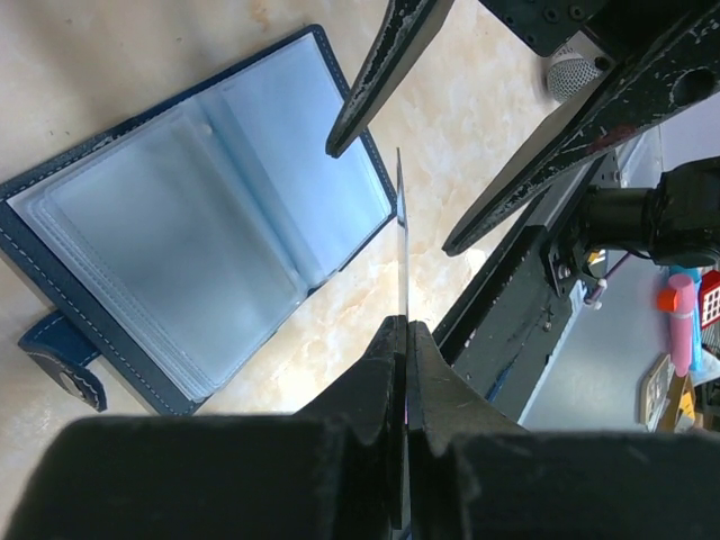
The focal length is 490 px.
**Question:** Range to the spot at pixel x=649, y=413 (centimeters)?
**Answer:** The camera is 73.3 centimeters from the spot at pixel x=649, y=413.

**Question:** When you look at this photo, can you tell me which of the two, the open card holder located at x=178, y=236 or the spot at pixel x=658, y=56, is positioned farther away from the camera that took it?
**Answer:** the open card holder located at x=178, y=236

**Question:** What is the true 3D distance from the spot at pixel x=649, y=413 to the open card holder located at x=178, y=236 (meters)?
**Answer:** About 0.798 meters.

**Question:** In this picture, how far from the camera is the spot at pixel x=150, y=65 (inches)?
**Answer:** 7.2 inches from the camera.

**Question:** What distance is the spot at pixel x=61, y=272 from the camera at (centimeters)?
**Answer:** It's about 16.6 centimeters away.

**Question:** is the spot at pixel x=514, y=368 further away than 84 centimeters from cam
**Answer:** no

